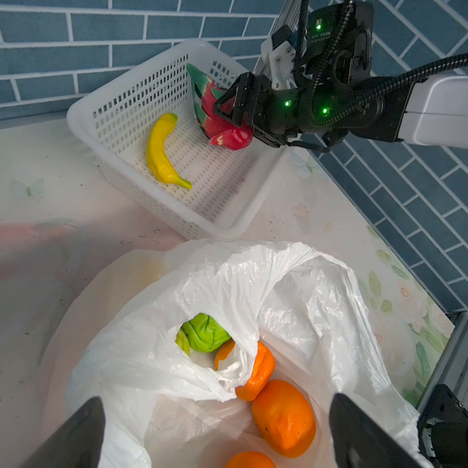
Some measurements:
(1) Suppose a robot must pull the white perforated basket at (x=110, y=109), not push it, so it lines up with the image centre. Which side of the white perforated basket at (x=110, y=109) should the gripper hold, right or left?
Solution: right
(2) Would the white perforated basket at (x=110, y=109) be cut away before the middle if you cropped the photo bit by bit from its left side?
Solution: yes
